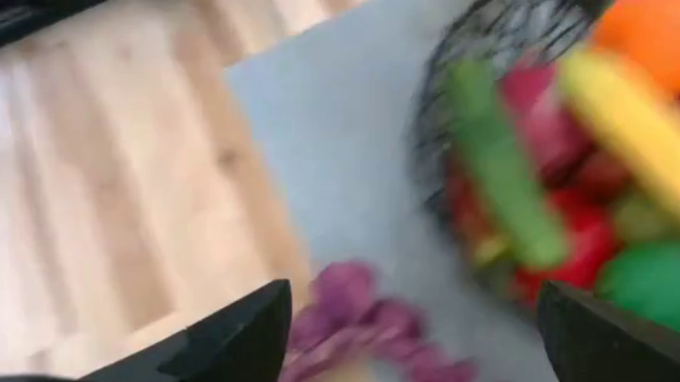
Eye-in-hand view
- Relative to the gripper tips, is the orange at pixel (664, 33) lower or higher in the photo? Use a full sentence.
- The orange at pixel (664, 33) is higher in the photo.
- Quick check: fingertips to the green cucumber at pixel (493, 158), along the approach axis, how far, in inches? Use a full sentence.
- The approach-axis offset between the TCP and the green cucumber at pixel (493, 158) is 6.8 inches.
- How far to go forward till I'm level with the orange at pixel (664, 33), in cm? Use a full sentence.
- Ignoring sideways offset, the orange at pixel (664, 33) is ahead of the fingertips along the tool axis by 17.3 centimeters.
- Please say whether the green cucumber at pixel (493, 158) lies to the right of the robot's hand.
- Yes.
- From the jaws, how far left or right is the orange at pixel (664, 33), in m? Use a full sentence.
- Laterally, the orange at pixel (664, 33) lies away from the gripper tips by 0.165 meters right.
